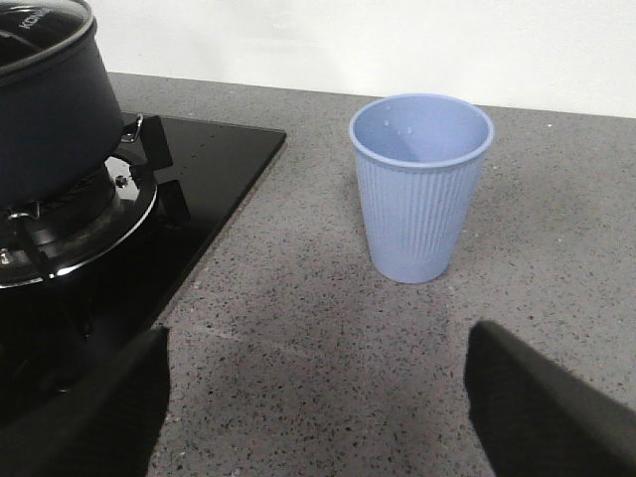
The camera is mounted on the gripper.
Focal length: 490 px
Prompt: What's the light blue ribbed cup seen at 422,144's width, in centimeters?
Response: I'd estimate 7.0 centimeters.

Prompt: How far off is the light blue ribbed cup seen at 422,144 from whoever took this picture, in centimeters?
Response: Maybe 32.1 centimeters.

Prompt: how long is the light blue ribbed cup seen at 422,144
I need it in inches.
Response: Maybe 4.6 inches.

